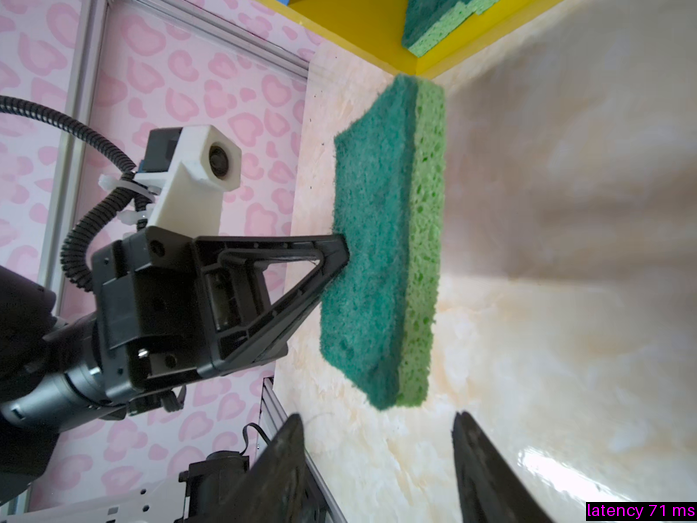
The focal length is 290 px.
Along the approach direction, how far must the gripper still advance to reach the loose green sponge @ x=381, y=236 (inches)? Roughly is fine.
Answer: About 2 in, forward only.
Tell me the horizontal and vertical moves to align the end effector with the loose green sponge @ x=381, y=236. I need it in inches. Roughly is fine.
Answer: 0 in to the right and 2 in up.
